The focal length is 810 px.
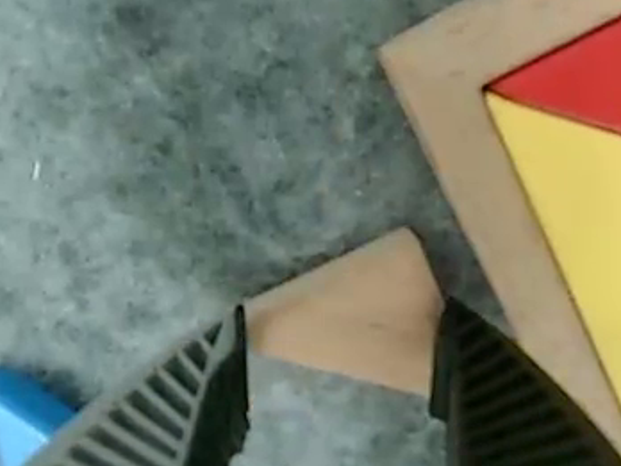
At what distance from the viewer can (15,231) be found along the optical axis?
0.12m

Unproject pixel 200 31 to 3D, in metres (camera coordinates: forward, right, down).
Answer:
(0.103, -0.014, -0.026)

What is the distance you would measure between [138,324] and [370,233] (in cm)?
3.7

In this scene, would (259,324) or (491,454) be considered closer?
(491,454)

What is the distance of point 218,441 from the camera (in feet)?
0.35

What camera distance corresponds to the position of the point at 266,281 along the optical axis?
4.69 inches

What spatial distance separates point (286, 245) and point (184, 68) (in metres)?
0.03

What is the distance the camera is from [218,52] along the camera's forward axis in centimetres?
10.4

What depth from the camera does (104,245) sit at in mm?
116

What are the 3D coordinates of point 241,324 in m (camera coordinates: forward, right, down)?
(0.119, -0.010, 0.013)

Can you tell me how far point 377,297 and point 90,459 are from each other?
47 mm

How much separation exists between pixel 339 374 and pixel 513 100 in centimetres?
5.0

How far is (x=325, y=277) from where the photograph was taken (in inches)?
4.65

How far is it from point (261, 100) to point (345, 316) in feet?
0.12

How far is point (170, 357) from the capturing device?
0.11 meters

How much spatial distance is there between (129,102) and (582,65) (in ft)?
0.19

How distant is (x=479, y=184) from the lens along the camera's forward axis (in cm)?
10.8

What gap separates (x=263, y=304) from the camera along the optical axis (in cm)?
12.1

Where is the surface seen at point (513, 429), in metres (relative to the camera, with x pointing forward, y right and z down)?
(0.097, 0.024, 0.023)
